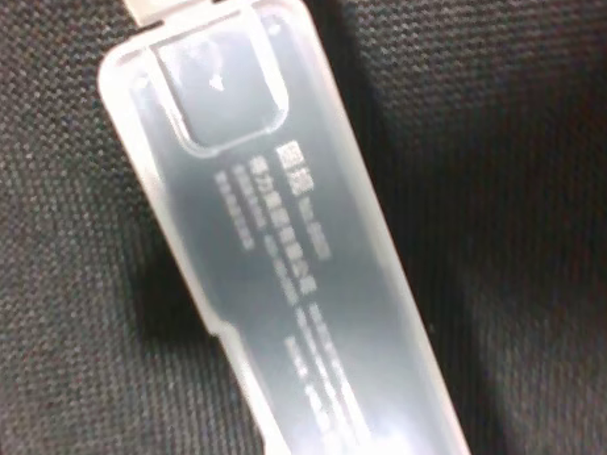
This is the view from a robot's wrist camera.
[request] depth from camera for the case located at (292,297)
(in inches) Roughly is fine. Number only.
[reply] 5
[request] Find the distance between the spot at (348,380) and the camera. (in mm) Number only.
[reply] 132
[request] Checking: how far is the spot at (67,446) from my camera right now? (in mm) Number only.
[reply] 148
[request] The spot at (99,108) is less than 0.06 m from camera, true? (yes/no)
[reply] no
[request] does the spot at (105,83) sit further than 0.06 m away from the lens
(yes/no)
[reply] yes
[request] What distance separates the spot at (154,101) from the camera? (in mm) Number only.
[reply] 117
